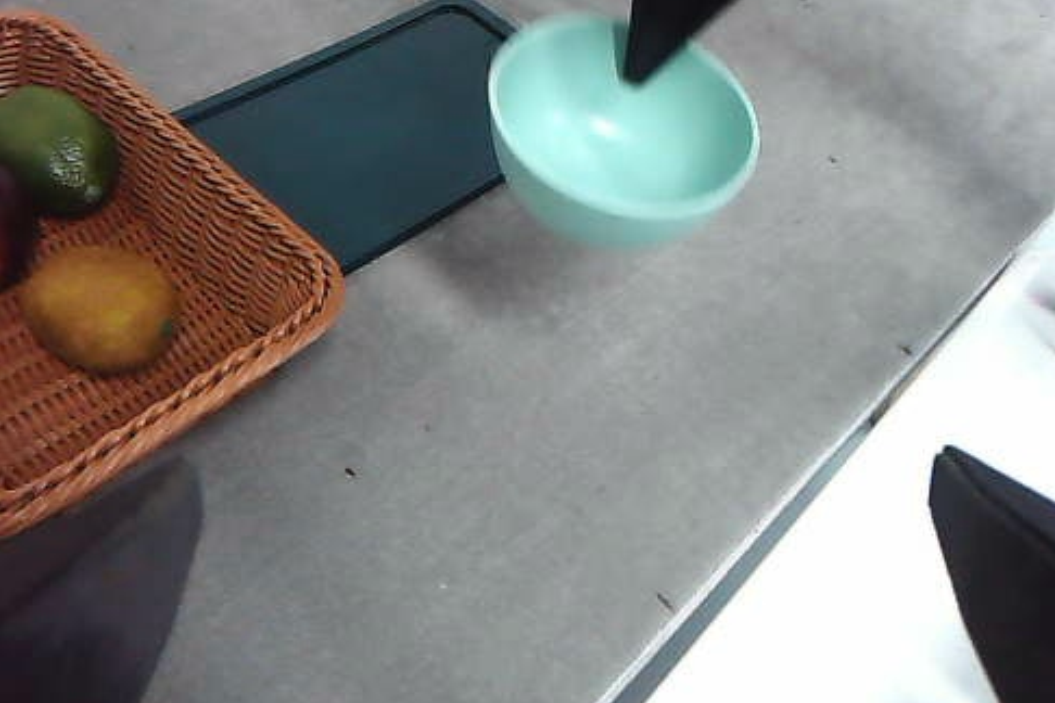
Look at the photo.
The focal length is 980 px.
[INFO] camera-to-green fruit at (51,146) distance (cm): 50.0
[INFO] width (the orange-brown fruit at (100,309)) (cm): 6.7
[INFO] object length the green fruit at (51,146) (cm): 7.3
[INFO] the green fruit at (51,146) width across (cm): 4.8
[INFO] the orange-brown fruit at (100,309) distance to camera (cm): 44.4
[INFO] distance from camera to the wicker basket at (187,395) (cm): 41.4
